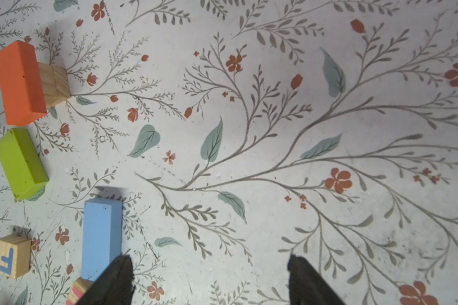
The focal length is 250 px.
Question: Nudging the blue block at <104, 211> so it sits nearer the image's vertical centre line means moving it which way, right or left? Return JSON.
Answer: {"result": "right"}

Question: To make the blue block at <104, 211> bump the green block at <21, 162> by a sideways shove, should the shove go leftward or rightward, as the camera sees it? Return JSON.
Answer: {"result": "leftward"}

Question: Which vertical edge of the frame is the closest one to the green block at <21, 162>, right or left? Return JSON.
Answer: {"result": "left"}

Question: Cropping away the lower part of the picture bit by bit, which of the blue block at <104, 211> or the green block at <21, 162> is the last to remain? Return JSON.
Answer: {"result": "the green block"}

